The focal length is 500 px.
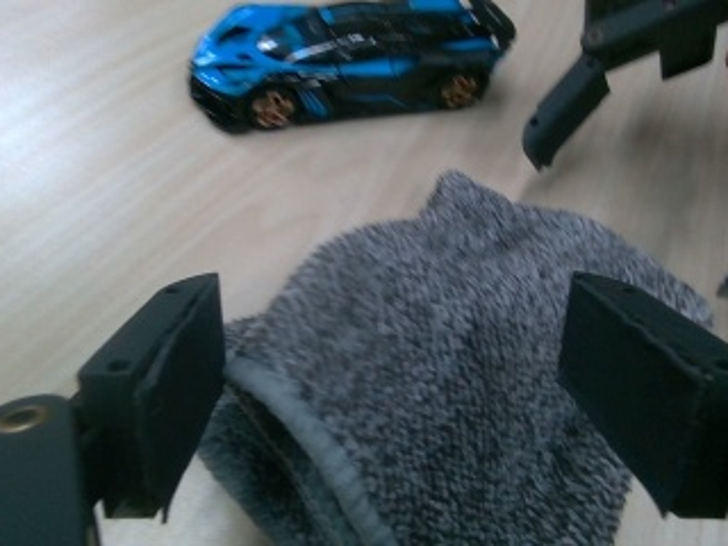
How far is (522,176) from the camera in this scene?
222mm

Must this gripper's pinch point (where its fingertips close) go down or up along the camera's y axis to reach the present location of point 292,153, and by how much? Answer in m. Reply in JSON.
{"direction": "up", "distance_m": 0.059}

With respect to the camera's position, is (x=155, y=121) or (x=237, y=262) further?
(x=155, y=121)

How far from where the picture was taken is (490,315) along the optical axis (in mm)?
135

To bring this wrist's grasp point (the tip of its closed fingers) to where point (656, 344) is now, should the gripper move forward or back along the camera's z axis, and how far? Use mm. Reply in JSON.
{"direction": "back", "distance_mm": 40}

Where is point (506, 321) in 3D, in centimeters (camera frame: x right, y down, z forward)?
(3.8, 1.3, 13.5)

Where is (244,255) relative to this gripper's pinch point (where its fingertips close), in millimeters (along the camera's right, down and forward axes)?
(-48, -14, 64)

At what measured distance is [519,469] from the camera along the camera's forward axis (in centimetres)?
10.7

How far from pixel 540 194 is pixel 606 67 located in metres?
0.054

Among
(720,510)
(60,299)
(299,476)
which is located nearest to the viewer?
(720,510)

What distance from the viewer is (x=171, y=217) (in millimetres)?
184

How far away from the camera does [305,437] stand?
0.092m

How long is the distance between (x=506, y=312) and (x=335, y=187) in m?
0.095

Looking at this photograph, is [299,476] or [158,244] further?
[158,244]

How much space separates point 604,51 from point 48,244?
8.43 inches

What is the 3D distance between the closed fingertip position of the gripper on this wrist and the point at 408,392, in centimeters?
2.3

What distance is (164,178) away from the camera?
0.640 ft

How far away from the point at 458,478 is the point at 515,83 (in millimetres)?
227

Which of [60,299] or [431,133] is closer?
[60,299]

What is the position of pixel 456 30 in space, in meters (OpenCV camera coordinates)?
(0.043, -0.114, 0.233)

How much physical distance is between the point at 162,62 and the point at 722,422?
0.261m

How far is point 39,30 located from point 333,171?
17.8cm

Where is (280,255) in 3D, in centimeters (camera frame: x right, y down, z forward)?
(-3.1, -0.6, 18.0)

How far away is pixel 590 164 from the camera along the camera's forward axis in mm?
233

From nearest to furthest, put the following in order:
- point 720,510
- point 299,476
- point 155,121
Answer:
point 720,510, point 299,476, point 155,121

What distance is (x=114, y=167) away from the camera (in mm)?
196

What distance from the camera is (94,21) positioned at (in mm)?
256
